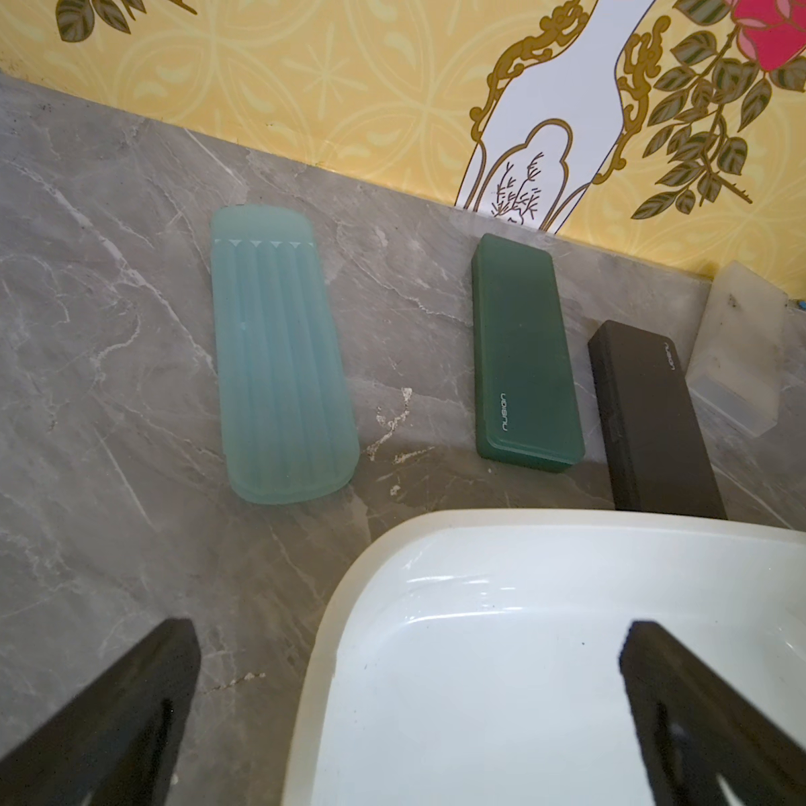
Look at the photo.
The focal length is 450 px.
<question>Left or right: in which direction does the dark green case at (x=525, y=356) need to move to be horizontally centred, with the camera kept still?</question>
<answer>left</answer>
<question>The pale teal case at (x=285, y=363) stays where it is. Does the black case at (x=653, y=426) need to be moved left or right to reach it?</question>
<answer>left</answer>
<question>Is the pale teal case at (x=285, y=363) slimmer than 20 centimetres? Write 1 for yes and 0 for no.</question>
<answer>1</answer>
